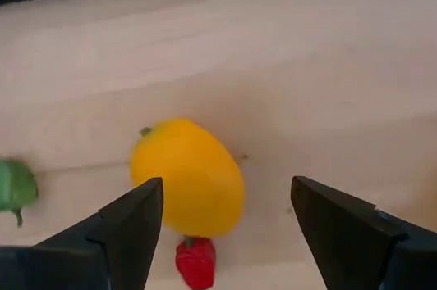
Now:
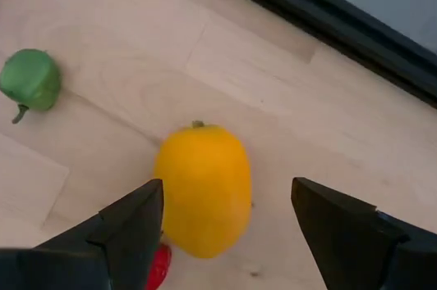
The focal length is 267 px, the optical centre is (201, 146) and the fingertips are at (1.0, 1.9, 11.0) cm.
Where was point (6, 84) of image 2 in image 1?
out of view
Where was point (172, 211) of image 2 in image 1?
[173, 215]
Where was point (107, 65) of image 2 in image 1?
[49, 131]
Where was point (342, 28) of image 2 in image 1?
out of view
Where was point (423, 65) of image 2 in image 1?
out of view
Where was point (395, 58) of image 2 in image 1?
out of view
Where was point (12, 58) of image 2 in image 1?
out of view
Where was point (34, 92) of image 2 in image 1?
[11, 195]
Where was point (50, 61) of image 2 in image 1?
[7, 162]
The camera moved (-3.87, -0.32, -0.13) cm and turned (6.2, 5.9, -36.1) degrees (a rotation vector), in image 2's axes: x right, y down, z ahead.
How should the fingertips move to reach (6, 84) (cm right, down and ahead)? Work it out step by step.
Same point in image 1: out of view, so can't triangulate
Depth by eye ≈ 15.4 cm
Right of the camera ≈ -11.4 cm
Down from the camera ≈ -3.6 cm
From the fingertips = (right, down, depth) - fingertips = (-11.4, -3.6, 15.4) - (1.0, 1.9, 11.0) = (-12.4, -5.5, 4.4) cm
Would the fingertips close on that exact spot? no
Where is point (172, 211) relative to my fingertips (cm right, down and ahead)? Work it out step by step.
Same point in image 1: (173, 215)
Lens distortion: small
Corrected for the turn = (173, 215) rotated by (-6.2, -5.9, 36.1) degrees = (99, 206)
Parallax in x = 99 - 172 = -73 px
Pixels from centre = 99 - 201 = -102 px
Depth = (focal length × move right - pixels from centre × move ahead) / parallax = (267 × (-3.87) - (-102) × (-0.13)) / (-73) = (-1033.29 - 13.26) / (-73) = -1046.55 / (-73) = 14.3 cm
Right of the camera = (x - centre x) × depth / focal length = (172 - 201) × 14.3 / 267 = -1.6 cm
Down from the camera = (y - centre y) × depth / focal length = (211 - 146) × 14.3 / 267 = 3.5 cm
From the fingertips = (right, down, depth) - fingertips = (-1.6, 3.5, 14.3) - (1.0, 1.9, 11.0) = (-2.6, 1.6, 3.3) cm
Would the fingertips close on that exact spot? no
